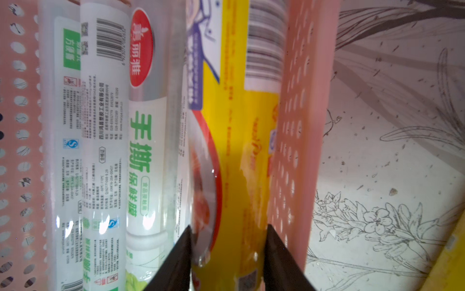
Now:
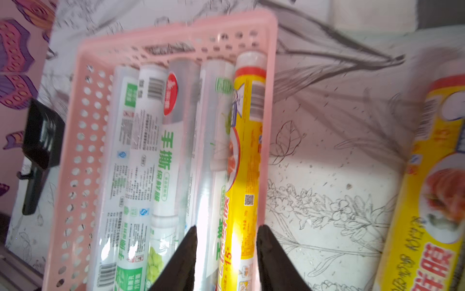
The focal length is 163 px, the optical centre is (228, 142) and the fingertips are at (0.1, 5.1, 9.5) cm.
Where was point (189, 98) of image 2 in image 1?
[172, 58]
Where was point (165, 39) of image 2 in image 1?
out of view
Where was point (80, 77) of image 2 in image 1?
out of view
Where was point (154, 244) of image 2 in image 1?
[134, 270]
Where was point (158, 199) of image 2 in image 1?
[134, 214]
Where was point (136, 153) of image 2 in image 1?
[90, 144]
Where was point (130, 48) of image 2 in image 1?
out of view
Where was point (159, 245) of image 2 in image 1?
[141, 271]
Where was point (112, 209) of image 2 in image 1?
[67, 217]
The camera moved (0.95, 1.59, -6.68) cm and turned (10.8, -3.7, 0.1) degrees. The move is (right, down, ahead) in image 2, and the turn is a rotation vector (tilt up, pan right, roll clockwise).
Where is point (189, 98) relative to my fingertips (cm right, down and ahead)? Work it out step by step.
In image 1: (172, 58)
Lens distortion: small
With the camera's turn undone = (172, 58) rotated by (-10.8, 3.7, -0.1) degrees = (187, 95)
Parallax in y = 95 - 98 = -3 px, too small to triangulate
Depth: about 20.1 cm
Right of the camera: about -4.8 cm
Down from the camera: about -5.0 cm
From the fingertips = (right, down, depth) - fingertips = (-4.8, -5.0, 20.1) - (0.1, 5.1, 9.5) = (-4.9, -10.1, 10.6) cm
Between the fingers? no
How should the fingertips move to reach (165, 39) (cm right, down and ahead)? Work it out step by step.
In image 1: out of view, so can't triangulate
Depth: about 18.5 cm
Right of the camera: about -7.2 cm
Down from the camera: about -10.9 cm
From the fingertips = (right, down, depth) - fingertips = (-7.2, -10.9, 18.5) - (0.1, 5.1, 9.5) = (-7.3, -16.0, 9.0) cm
Between the fingers? no
